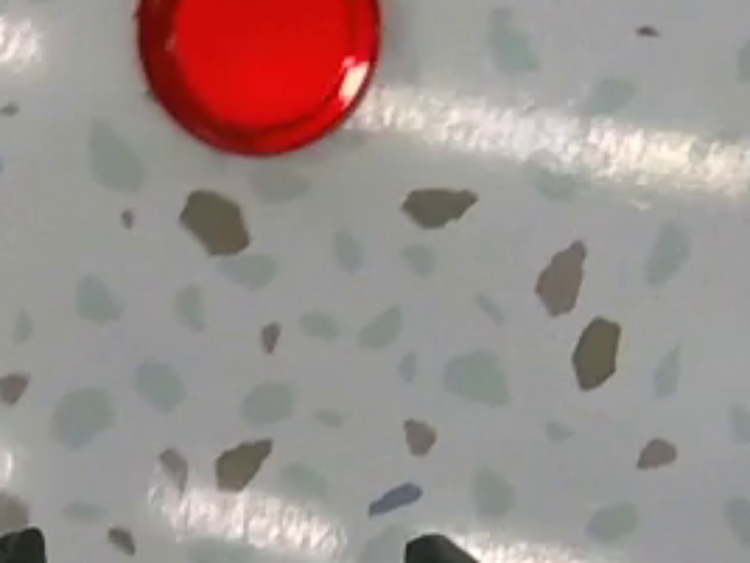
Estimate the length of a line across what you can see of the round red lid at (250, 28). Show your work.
Actual span ≈ 6.4 cm
Endpoints: (138, 28), (379, 28)
Span in pixels = 379 - 138 = 241 px
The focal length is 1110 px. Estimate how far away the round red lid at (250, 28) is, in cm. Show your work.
Distance from the camera = focal length × actual span / span in pixels = 1110 × 6.4 / 241 = 29.5 cm
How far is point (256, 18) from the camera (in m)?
0.29
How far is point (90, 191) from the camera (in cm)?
31.3
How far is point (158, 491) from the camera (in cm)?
33.1
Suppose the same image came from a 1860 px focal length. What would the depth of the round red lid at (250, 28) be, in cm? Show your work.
Distance from the camera = focal length × actual span / span in pixels = 1860 × 6.4 / 241 = 49.4 cm
